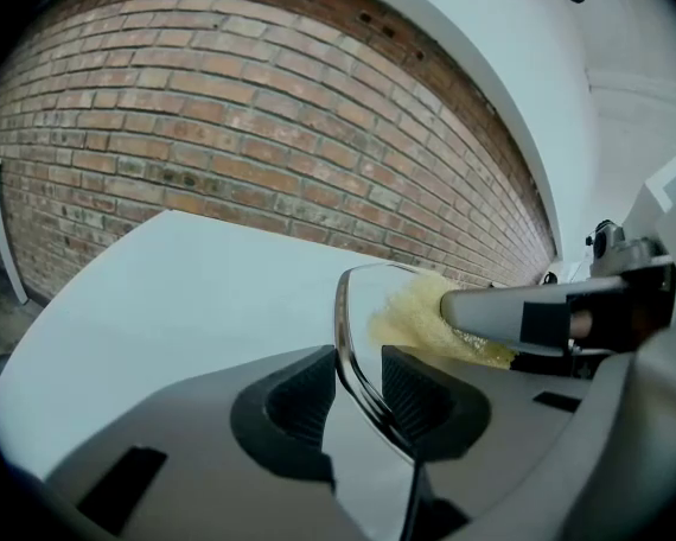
<question>What's the camera's distance to the surface at (205, 351)?</question>
<answer>13.5 cm from the camera.</answer>
<question>Check which of the surface at (467, 198) and the surface at (514, 258) is farther from the camera.</question>
<answer>Farther: the surface at (514, 258)</answer>
<question>What's the camera depth reading for the surface at (365, 241)?</question>
<answer>It's about 57.5 cm away.</answer>
